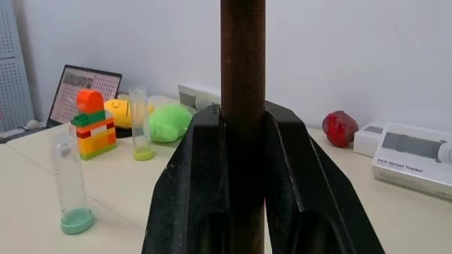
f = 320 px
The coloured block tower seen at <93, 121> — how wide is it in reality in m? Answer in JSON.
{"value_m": 0.064}

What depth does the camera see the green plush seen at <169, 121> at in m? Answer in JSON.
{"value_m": 0.588}

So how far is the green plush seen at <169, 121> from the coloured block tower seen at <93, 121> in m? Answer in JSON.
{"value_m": 0.133}

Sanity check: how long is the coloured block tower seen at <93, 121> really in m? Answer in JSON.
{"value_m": 0.115}

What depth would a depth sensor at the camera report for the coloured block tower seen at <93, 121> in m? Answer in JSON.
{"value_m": 0.554}

